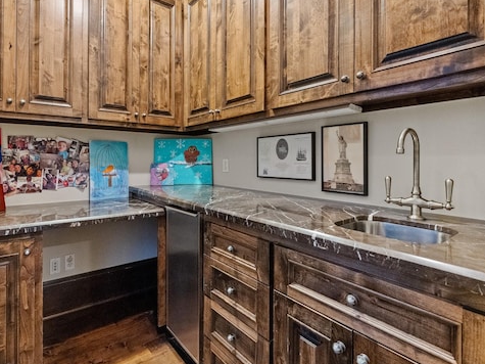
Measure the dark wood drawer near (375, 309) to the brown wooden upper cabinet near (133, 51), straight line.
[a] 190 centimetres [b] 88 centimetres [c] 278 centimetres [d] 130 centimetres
a
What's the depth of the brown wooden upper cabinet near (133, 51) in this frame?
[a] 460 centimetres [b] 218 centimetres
b
